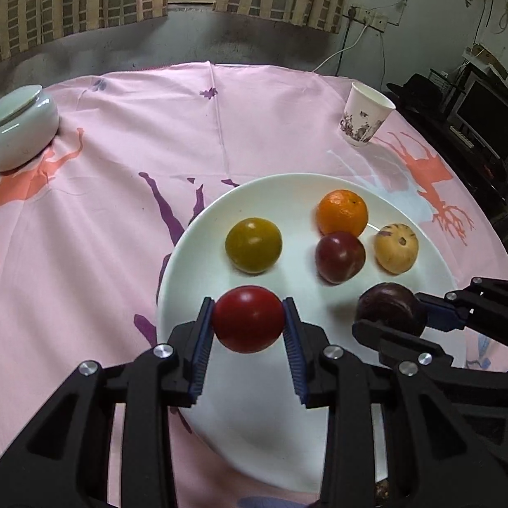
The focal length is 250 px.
larger camera distance the tomato at 248,317 or the speckled tan fruit: speckled tan fruit
the tomato at 248,317 grip opening (meters): 0.032
